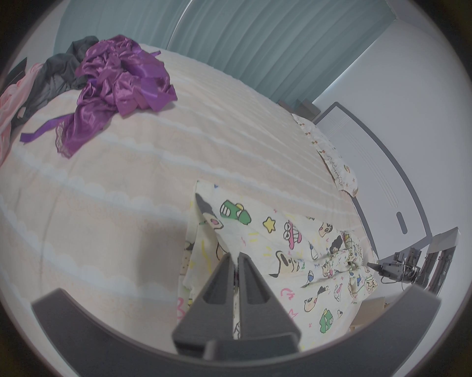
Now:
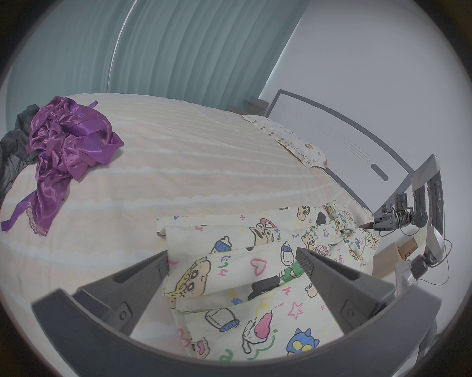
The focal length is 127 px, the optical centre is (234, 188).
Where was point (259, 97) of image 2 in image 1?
[313, 102]
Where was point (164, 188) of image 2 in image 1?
[208, 153]
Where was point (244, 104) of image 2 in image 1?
[296, 104]
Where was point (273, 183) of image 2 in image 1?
[306, 190]
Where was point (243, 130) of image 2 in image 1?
[289, 129]
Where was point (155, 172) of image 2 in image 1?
[202, 135]
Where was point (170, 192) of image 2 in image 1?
[213, 159]
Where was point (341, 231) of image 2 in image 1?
[349, 263]
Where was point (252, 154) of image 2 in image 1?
[293, 155]
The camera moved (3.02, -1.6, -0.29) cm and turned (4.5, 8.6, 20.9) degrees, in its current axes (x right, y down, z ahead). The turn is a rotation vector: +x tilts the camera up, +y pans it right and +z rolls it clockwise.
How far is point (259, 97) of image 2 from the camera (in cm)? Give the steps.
In image 1: (313, 102)
Lens distortion: too large to triangulate
Depth: about 143.9 cm
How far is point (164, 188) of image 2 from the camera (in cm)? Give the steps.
In image 1: (208, 153)
Lens distortion: too large to triangulate
Depth: about 19.2 cm
